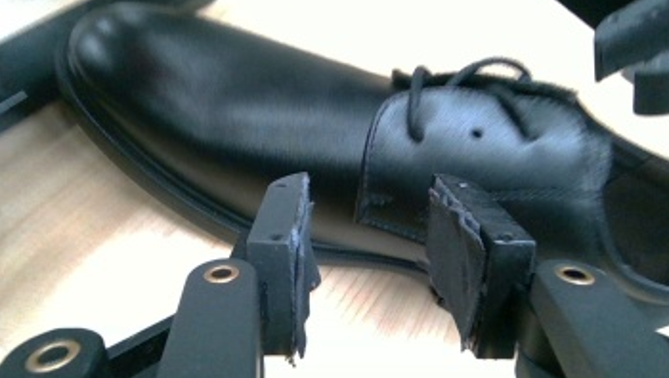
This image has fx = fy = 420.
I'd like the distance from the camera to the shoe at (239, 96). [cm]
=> About 15.3cm.
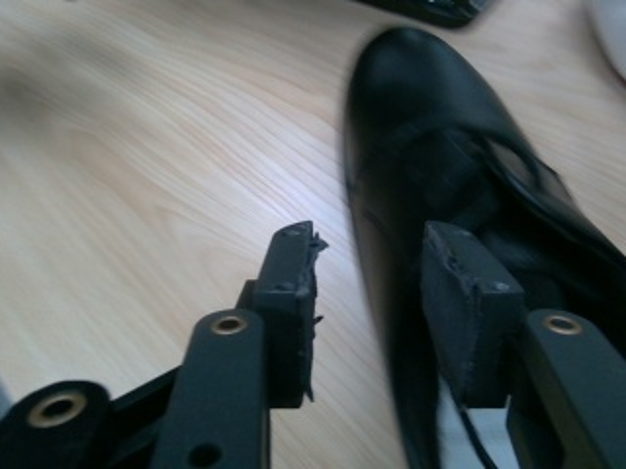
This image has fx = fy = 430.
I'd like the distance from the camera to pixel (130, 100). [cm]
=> About 33.8cm.
